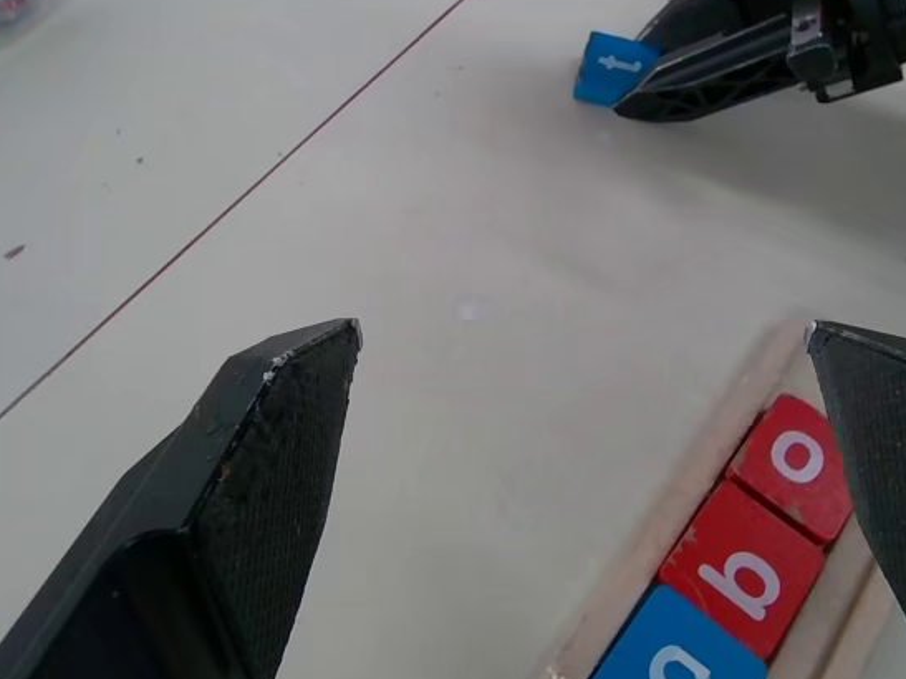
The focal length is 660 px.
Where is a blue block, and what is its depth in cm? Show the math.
Position in the image: (615, 65)
Edge pixels: (608, 107), (625, 38)
Size in the image = √((625 - 608)² + (107 - 38)²) = 71 px
Actual size ≈ 2.6 cm
Distance = focal length · actual size / size in the image = 660 · 2.6 / 71 = 24.2 cm
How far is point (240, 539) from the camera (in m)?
0.064
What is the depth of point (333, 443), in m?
0.091
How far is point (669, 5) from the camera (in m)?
0.248
